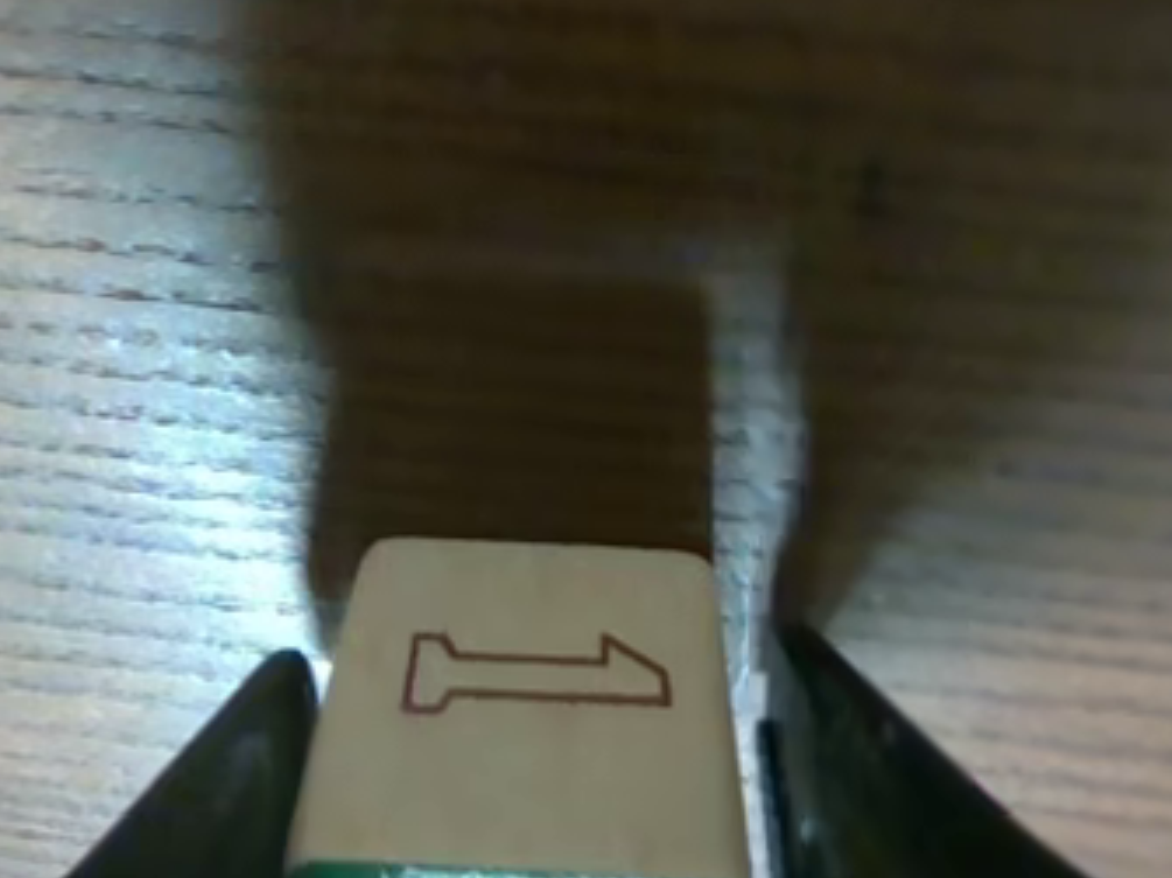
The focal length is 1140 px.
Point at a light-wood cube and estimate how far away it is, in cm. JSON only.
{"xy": [519, 799], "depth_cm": 7.8}
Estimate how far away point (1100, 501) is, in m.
0.09
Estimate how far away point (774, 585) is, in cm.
9.6
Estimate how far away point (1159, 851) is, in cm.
10.9
